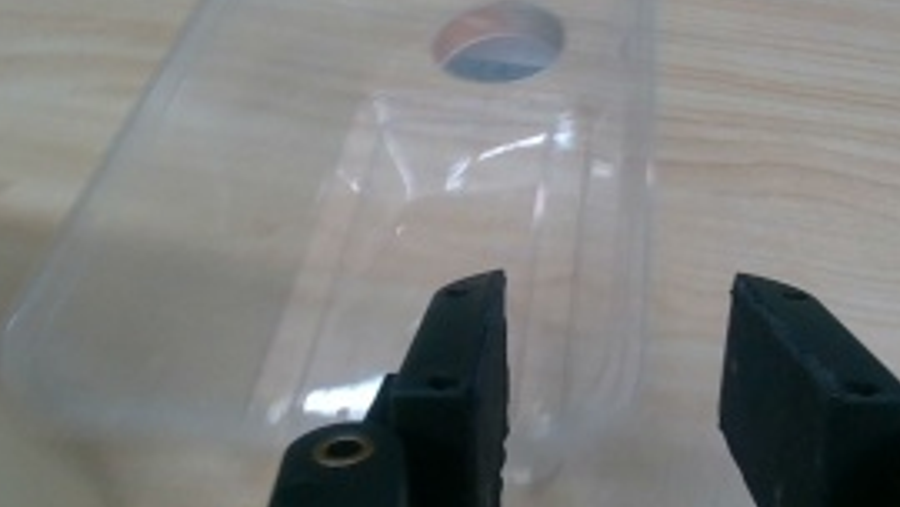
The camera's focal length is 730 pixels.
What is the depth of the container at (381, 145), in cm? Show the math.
True size ≈ 18.3 cm
Edge pixels: (104, 164), (647, 195)
Size in pixels = √((647 − 104)² + (195 − 164)²) = 544 px
Depth = focal length × true size / size in pixels = 730 × 18.3 / 544 = 24.6 cm
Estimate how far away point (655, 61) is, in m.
0.257
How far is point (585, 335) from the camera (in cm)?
19.5
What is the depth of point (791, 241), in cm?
20.9
